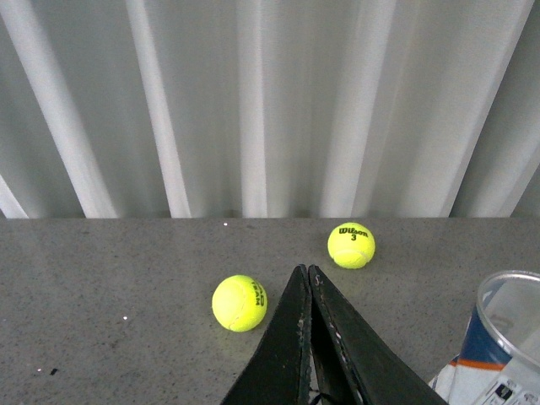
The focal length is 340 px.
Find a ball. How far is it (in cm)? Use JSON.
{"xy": [239, 299], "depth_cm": 39.1}
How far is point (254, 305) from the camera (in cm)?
39.3
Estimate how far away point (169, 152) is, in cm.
52.9
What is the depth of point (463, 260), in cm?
55.0
